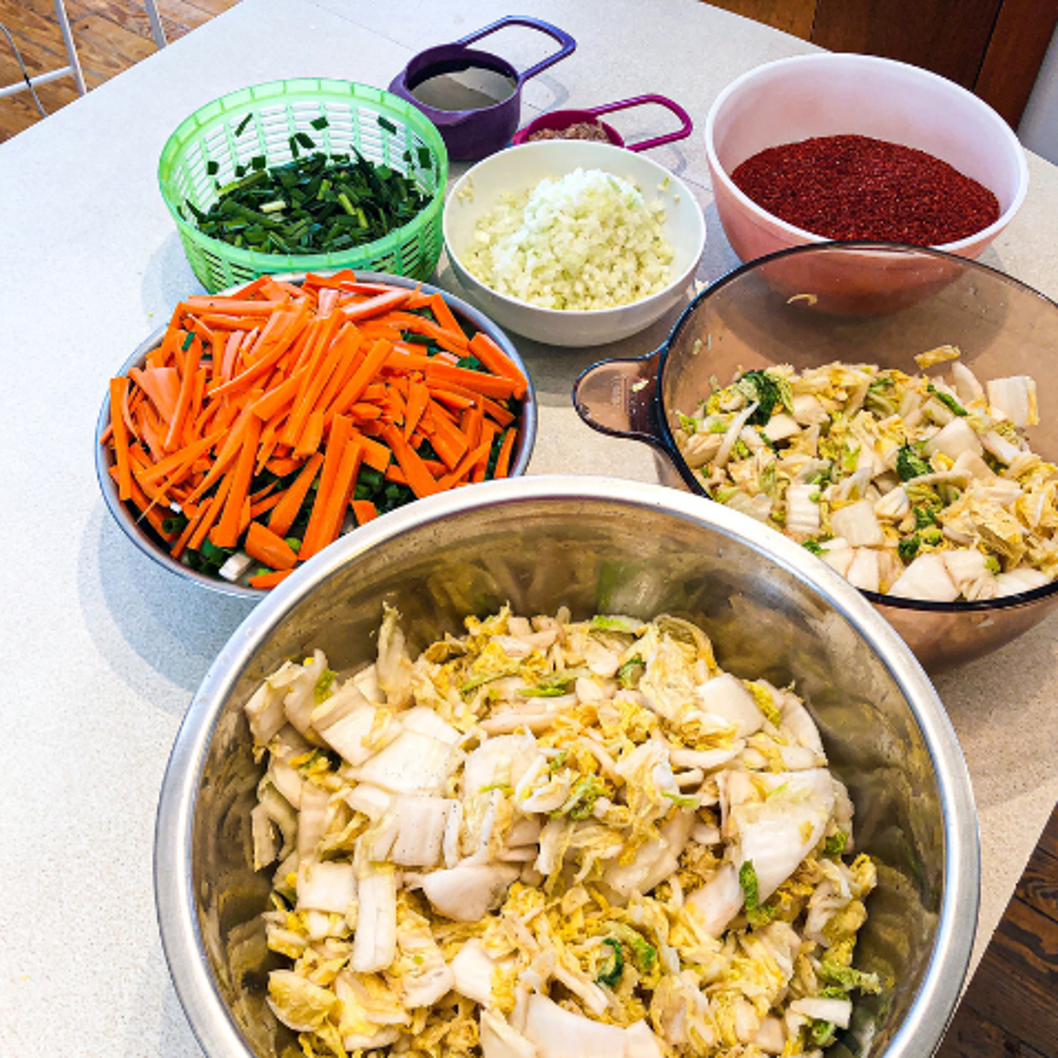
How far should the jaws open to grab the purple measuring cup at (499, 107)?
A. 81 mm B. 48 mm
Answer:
A
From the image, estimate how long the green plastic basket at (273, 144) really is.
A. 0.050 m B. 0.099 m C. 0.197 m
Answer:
C
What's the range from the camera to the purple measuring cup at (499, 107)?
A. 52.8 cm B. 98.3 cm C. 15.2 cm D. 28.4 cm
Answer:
B
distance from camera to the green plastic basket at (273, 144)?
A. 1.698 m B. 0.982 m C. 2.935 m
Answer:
B
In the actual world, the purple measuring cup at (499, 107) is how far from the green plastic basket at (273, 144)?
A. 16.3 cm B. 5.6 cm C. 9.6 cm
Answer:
A
